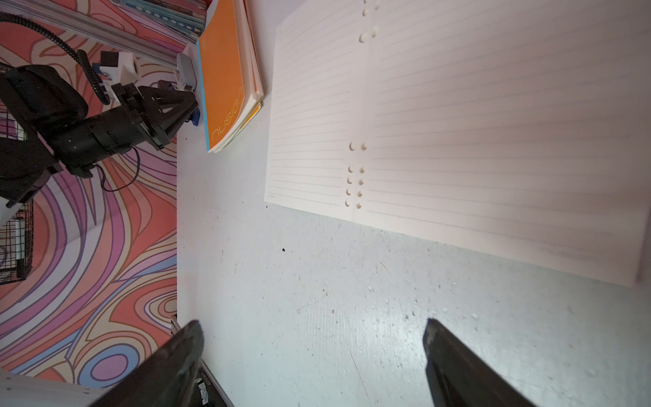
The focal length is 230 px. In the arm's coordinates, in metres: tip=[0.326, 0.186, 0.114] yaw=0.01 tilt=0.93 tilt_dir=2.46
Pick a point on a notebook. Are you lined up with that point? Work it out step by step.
Notebook: pixel (459, 126)
Where the gripper would land if it went straight down: (418, 285)
Gap right in the image ≈ 0.032 m
Gap up in the image ≈ 0.102 m
Image right, in the arm's axes = (cos(yaw), sin(yaw)) = (cos(0.01), sin(0.01)) = (1.000, 0.010)
Image up, in the arm's axes = (-sin(yaw), cos(yaw)) = (-0.010, 1.000)
Move = gap right × image right + gap up × image up = 0.032 × (1.000, 0.010) + 0.102 × (-0.010, 1.000) = (0.031, 0.102) m
Target = tip + move = (0.326, 0.186) + (0.031, 0.102) = (0.357, 0.288) m
Distance to move = √(0.031² + 0.102²) = 0.107 m
Lined up (within 0.02 m)? 0.107 ≥ 0.02, so no
